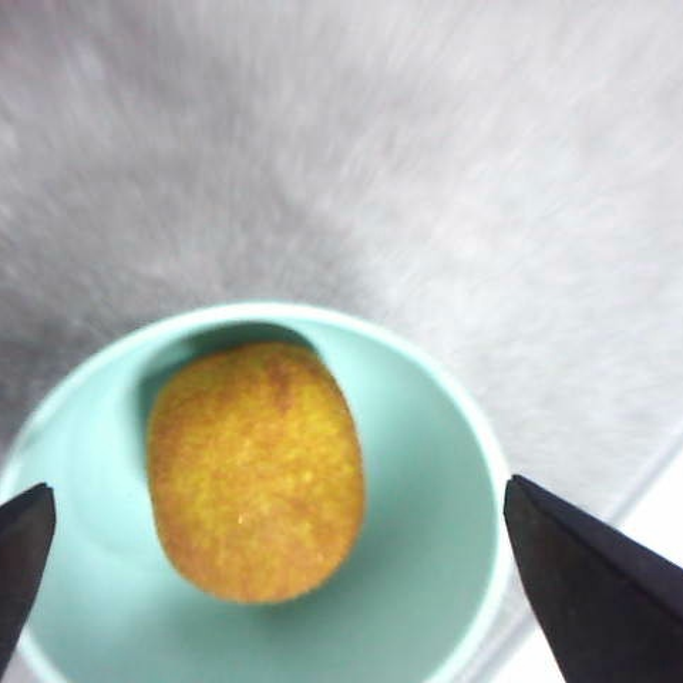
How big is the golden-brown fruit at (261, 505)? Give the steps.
Real size ~ 6.6 cm
Edges: (233, 348), (278, 601)
Size in the image = sqrt((278 - 233)**2 + (601 - 348)**2) = 257 px
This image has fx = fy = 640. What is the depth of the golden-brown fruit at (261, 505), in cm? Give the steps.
Distance = focal length * real size / size in the image = 640 * 6.6 / 257 = 16.4 cm
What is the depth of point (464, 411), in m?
0.154
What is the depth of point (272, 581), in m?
0.164
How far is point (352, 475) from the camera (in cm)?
16.9
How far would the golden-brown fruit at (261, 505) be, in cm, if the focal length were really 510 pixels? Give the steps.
Distance = focal length * real size / size in the image = 510 * 6.6 / 257 = 13.1 cm
